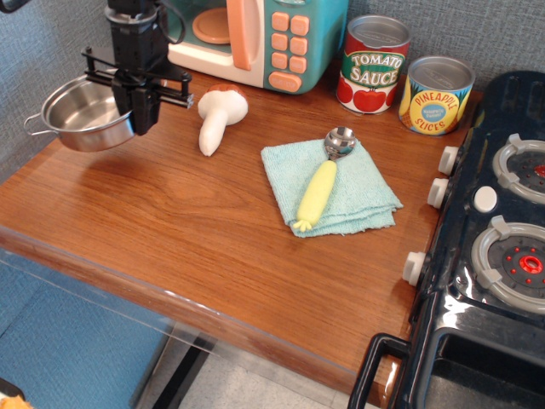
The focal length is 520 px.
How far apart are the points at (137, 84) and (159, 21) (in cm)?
5.8
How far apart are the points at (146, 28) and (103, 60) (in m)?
0.061
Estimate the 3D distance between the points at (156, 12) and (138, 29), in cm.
2.9
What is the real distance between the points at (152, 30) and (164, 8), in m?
0.025
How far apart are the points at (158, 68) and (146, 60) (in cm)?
1.5
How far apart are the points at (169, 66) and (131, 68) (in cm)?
3.3
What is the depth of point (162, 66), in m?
0.449
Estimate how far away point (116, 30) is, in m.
0.418
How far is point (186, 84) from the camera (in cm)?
44.2
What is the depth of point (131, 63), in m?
0.435
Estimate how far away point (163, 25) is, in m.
0.442
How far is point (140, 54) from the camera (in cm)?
42.6
